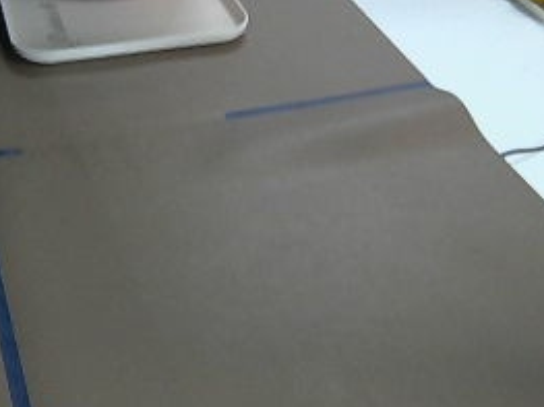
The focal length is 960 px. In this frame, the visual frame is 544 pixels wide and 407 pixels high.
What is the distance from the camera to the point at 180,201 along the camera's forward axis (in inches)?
27.39

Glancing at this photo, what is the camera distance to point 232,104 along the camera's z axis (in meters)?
0.802

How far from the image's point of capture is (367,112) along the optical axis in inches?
31.69

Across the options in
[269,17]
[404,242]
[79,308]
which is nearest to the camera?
[79,308]

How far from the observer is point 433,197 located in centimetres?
71.9

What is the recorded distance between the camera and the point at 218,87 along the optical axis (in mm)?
821

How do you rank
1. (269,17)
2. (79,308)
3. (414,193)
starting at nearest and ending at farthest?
(79,308) → (414,193) → (269,17)

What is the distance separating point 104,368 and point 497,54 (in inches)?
27.59

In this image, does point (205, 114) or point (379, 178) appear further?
point (205, 114)

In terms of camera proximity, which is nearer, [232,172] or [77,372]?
[77,372]

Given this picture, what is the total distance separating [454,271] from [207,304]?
0.558ft

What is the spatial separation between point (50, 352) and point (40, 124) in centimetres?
24.4

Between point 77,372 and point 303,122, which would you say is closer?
point 77,372

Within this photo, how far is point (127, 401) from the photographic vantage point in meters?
0.550

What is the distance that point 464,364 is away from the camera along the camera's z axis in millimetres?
589

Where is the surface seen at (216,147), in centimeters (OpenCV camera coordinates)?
(-4.4, -4.4, 75.2)

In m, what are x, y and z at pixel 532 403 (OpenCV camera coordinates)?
(0.153, 0.118, 0.569)

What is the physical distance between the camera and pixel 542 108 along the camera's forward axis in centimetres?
101.9

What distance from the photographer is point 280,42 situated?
888mm

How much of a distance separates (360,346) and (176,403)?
121mm

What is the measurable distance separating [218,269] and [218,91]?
0.223 m

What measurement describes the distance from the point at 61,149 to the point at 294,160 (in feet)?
0.595

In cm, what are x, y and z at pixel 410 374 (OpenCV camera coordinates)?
(8.3, 10.3, 58.0)
